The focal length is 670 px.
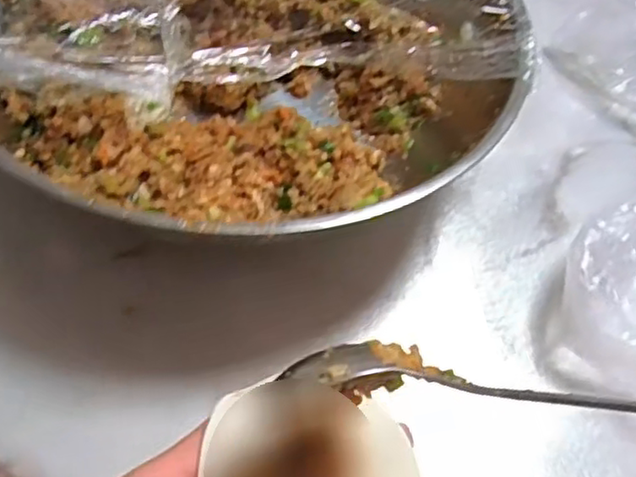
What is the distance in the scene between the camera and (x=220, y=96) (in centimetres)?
42.0

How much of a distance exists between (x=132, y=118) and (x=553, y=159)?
0.271m

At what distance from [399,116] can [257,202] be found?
117mm

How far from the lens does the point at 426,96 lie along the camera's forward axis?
431 millimetres

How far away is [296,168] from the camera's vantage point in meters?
0.394

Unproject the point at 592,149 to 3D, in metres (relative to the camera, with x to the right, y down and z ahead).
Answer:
(0.180, -0.060, 0.460)

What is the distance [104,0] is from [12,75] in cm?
9.8

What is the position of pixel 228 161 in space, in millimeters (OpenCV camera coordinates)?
(-53, -45, 379)

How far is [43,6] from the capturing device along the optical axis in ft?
1.275

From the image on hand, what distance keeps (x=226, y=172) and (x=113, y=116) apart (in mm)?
76

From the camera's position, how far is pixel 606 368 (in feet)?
1.197

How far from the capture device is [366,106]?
43.4cm

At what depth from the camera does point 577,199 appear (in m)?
0.433

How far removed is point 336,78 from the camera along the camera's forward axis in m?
0.457

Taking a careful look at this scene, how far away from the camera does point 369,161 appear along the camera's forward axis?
16.16 inches

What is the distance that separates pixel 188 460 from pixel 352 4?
333 millimetres

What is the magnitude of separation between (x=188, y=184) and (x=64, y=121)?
0.079 m

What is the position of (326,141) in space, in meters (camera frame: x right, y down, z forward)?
(0.004, -0.059, 0.398)
